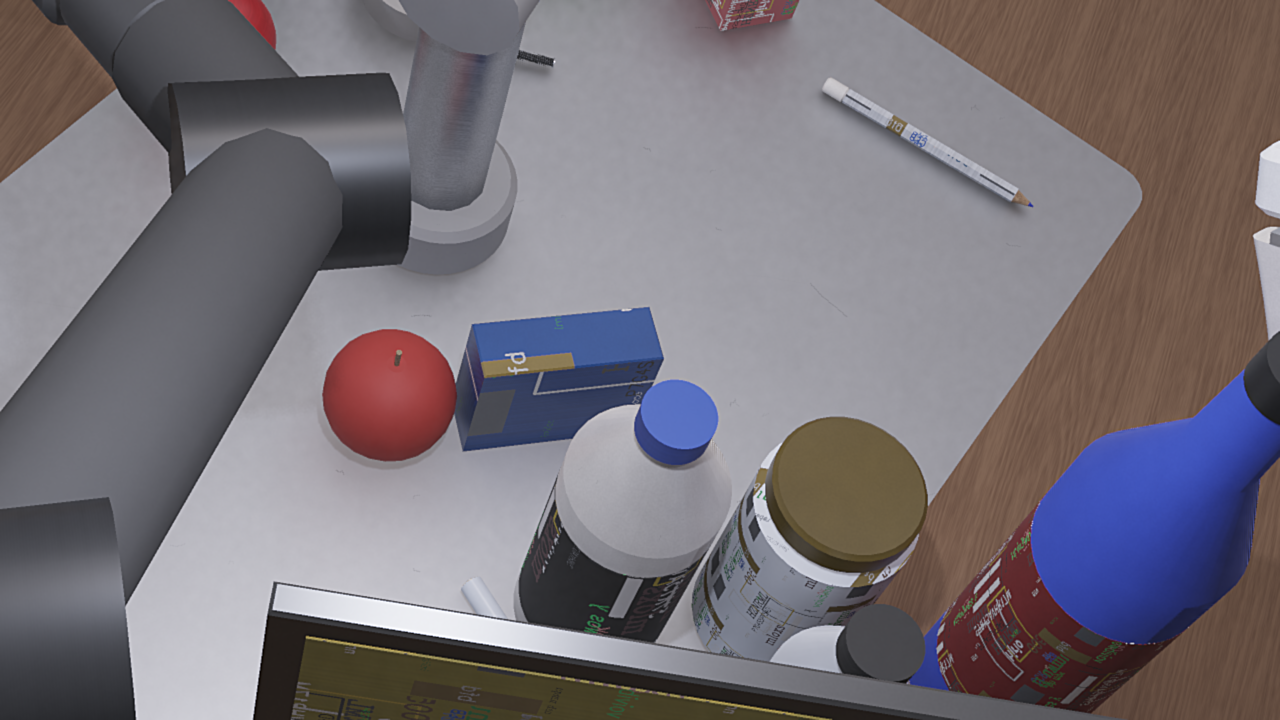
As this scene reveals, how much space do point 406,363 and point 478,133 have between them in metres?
0.11

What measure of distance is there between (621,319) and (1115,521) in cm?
25.6

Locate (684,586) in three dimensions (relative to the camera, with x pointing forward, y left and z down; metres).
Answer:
(0.816, -0.019, 0.094)

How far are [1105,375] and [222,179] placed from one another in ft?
1.86

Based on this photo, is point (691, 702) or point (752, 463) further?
point (752, 463)

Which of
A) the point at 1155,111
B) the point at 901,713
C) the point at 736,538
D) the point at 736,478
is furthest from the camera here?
the point at 1155,111

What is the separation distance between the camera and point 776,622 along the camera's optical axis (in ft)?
2.72

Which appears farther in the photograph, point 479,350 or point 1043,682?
point 479,350

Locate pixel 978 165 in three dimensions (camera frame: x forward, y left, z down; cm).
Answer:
(106.4, -18.4, -10.5)

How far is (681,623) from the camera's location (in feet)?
2.94

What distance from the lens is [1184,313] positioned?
1054mm

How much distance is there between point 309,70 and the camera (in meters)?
1.01

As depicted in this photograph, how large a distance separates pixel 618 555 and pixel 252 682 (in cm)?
18.1

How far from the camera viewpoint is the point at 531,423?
2.976 feet

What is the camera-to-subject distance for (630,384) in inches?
35.31

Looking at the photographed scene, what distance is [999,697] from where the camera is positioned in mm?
834

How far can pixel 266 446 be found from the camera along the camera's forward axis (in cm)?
89.6

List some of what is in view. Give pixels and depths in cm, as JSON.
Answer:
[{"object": "jar", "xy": [811, 538], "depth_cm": 77.8}, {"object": "pencil", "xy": [924, 142], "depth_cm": 106.6}]
